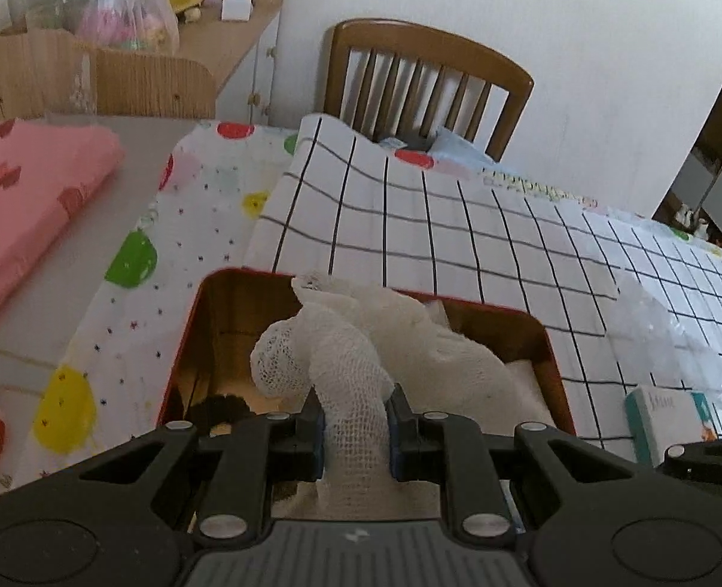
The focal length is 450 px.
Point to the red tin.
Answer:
(552,344)

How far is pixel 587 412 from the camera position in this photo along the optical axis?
0.912 feet

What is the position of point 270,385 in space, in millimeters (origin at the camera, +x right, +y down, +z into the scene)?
(-31, 31, 148)

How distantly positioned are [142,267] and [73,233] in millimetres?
77

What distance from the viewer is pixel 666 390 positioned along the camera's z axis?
0.907 ft

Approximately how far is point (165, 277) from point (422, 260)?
19.2 centimetres

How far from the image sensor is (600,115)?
107.2cm

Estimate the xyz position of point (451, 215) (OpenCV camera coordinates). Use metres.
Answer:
(0.082, -0.071, 0.399)

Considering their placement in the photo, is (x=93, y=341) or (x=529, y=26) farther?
(x=529, y=26)

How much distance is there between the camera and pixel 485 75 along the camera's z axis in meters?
0.886

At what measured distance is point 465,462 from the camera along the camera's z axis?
7.9cm

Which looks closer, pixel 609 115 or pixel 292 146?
pixel 292 146

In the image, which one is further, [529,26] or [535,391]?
[529,26]

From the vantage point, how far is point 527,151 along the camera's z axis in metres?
1.165

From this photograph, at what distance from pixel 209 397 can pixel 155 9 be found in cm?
52.8

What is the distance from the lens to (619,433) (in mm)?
269

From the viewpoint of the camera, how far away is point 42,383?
21.2cm
